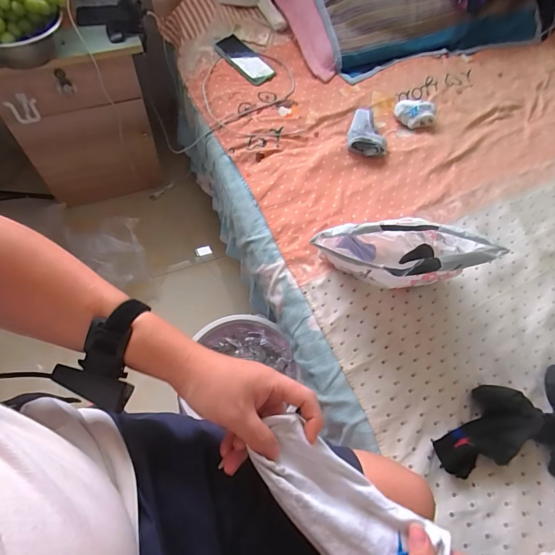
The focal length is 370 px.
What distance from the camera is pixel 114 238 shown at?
101.2 centimetres

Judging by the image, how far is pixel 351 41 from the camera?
0.976 m

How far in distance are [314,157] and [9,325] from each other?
26.22 inches

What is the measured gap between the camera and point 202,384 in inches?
12.93

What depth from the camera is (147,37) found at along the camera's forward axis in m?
0.943

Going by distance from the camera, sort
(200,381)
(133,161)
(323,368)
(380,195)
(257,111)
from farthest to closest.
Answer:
(133,161) → (257,111) → (380,195) → (323,368) → (200,381)

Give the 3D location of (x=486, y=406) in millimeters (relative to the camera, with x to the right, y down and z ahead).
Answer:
(324, 199, 573)

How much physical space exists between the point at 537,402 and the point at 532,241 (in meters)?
0.320

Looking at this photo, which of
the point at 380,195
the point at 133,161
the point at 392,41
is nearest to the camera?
the point at 380,195

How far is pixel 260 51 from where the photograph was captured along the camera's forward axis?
3.238 feet

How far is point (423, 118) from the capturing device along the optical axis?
0.880 meters

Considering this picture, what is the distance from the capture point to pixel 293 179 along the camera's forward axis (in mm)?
781

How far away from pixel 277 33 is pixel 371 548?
1.152 metres

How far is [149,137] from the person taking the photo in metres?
1.104

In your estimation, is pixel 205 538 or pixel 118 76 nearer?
pixel 205 538

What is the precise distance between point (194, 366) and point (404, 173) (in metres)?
0.674

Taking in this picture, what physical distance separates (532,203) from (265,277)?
58.9cm

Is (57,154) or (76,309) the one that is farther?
(57,154)

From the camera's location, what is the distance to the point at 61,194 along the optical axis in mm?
1165

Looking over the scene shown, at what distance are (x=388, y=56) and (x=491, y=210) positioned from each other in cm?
54.6

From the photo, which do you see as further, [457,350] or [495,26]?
[495,26]

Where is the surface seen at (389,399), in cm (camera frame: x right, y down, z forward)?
(17.3, 18.8, 57.2)

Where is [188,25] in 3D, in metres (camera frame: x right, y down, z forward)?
(-0.246, -0.697, 1.022)
